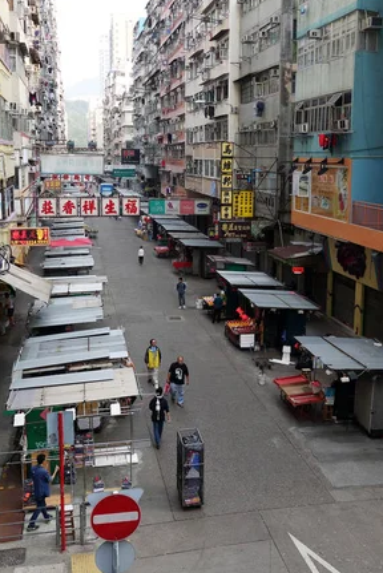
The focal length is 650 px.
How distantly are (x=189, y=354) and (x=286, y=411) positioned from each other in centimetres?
662

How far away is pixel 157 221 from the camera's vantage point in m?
52.4

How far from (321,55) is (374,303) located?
10.5 meters

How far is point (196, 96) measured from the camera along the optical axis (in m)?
52.9

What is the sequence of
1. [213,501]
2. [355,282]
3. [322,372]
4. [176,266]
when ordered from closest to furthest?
1. [213,501]
2. [322,372]
3. [355,282]
4. [176,266]

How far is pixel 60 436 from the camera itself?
474 inches

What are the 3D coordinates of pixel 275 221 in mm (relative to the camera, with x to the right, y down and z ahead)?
(4573, -3529, 34776)

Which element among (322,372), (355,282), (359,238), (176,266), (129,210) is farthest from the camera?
(176,266)

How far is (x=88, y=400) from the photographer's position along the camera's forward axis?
14749 mm

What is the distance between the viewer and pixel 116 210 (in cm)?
3444

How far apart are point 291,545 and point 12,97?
84.5ft

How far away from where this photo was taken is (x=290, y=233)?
35557 millimetres

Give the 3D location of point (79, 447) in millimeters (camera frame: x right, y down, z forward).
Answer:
(-2444, 3500, 14454)

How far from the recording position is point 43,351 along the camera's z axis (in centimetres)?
1861

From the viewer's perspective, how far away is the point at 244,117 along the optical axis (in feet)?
134

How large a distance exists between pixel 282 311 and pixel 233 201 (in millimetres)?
12757

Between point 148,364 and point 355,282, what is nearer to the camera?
point 148,364

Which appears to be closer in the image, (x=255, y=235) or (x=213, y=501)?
(x=213, y=501)

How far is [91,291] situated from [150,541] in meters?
16.6

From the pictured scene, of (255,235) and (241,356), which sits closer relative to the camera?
(241,356)

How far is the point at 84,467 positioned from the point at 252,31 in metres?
31.8

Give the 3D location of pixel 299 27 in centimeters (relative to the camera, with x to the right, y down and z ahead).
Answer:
(491, -1177, 2866)

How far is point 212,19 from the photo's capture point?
4482 centimetres
